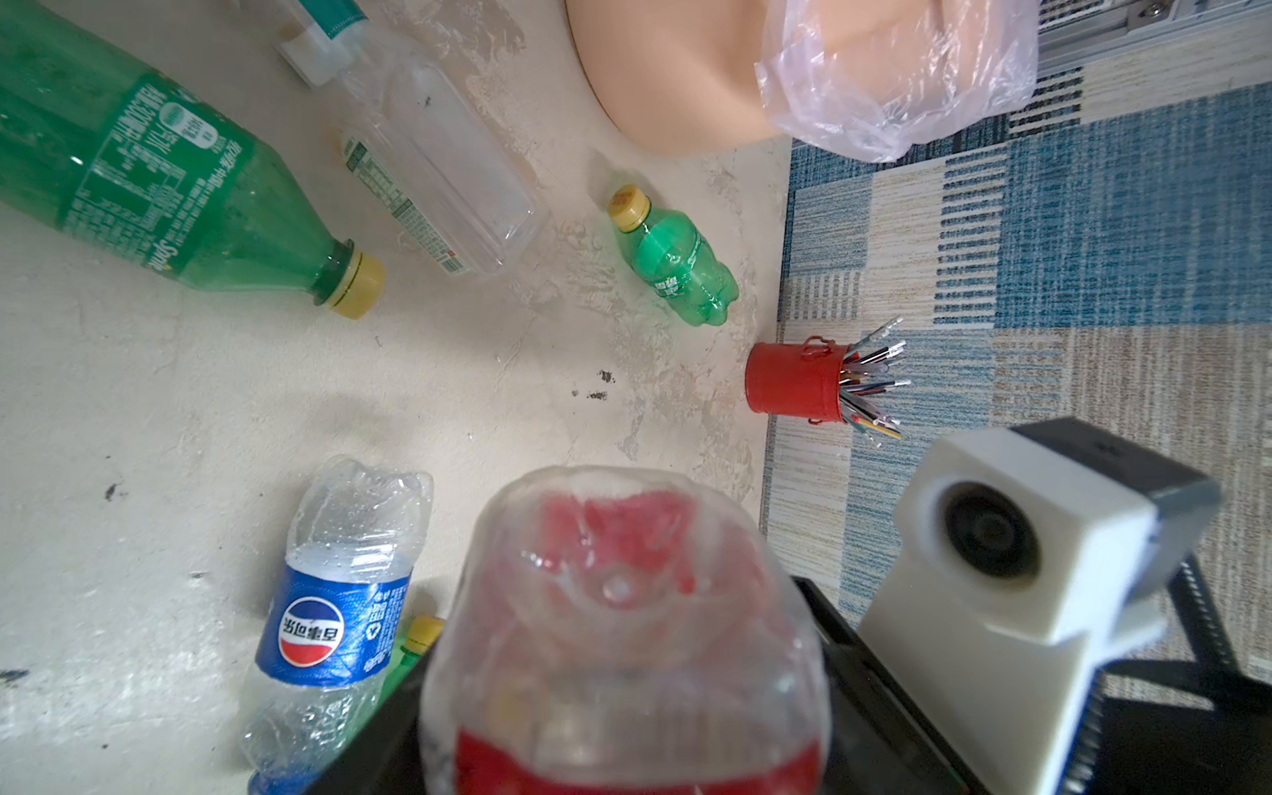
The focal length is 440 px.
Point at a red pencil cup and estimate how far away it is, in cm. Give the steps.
Position in the image: (792, 373)
Edges: (744, 376), (838, 380)
Apparent size = √((838 − 744)² + (380 − 376)²) = 94 px
Real size ≈ 11.3 cm
Depth = focal length × real size / apparent size = 440 × 11.3 / 94 = 52.9 cm
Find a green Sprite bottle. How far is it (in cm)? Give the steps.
Position in the image: (126, 163)
Edges: (125, 259), (212, 109)
Apparent size = √((212 − 125)² + (259 − 109)²) = 173 px
Real size ≈ 5.8 cm
Depth = focal length × real size / apparent size = 440 × 5.8 / 173 = 14.8 cm
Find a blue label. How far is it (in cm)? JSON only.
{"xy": [333, 622], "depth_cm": 19.3}
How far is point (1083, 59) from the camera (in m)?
0.496
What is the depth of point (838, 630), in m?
0.145
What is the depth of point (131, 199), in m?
0.141
